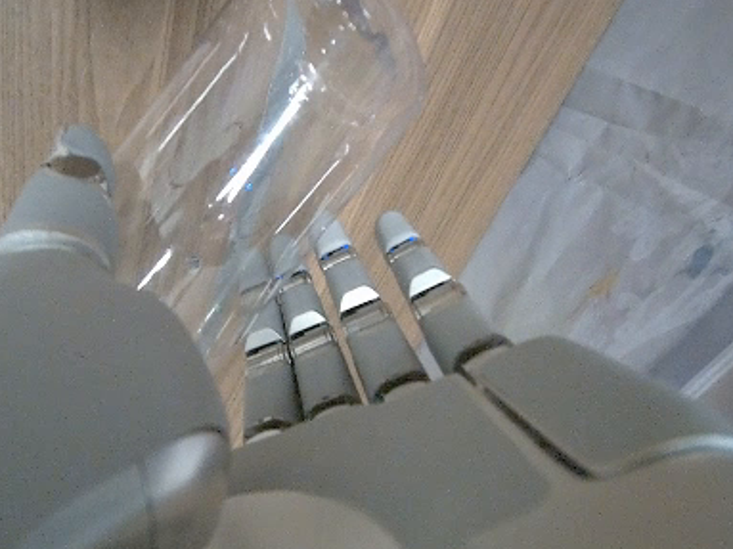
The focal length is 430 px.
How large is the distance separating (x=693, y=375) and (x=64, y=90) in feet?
1.39

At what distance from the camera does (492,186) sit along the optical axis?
436 mm

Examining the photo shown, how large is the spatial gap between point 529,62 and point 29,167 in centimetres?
36.5

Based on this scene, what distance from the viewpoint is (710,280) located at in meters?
0.34

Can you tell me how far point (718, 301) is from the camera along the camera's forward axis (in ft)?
1.09

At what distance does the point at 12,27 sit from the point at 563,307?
0.42 m

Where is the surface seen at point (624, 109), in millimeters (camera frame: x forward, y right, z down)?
(388, 191, -115)

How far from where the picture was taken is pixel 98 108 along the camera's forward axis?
216 millimetres

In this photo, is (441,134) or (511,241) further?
(511,241)

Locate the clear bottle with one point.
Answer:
(282, 119)

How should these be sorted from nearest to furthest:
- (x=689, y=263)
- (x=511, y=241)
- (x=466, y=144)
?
(x=689, y=263) → (x=466, y=144) → (x=511, y=241)

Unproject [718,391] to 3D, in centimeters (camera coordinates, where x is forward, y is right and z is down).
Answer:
(32.6, 21.9, 7.1)

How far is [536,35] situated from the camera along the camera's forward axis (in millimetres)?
369

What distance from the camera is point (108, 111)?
0.22m

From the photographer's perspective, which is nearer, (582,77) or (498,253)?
(582,77)

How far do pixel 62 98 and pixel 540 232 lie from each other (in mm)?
389

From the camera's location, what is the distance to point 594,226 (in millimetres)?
396

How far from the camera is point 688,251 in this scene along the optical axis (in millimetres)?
347
